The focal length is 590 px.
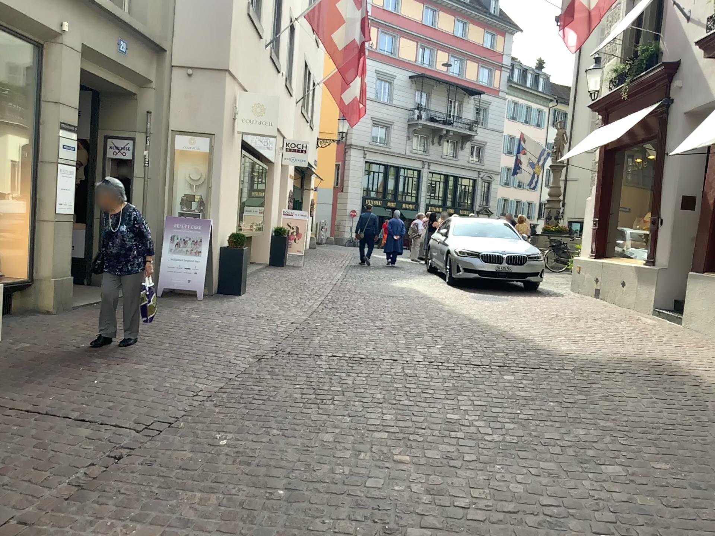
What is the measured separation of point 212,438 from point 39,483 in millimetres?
913

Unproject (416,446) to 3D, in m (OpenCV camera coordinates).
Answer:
(0.37, 1.01, 3.37)

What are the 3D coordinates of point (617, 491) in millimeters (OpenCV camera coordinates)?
(1282, 1078, 2869)

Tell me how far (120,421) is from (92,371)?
1062 mm

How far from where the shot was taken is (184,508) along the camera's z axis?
262cm

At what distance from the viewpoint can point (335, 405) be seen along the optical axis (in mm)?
4082

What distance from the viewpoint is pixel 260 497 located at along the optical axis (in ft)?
8.95

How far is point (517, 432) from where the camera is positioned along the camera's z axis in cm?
362

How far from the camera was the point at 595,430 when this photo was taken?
368 cm

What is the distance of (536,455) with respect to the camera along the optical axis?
3283 millimetres

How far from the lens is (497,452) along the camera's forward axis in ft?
10.9

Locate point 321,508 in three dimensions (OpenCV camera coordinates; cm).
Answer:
(-14, 106, 263)

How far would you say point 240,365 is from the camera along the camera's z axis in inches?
197

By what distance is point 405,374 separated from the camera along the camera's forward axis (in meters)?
4.91
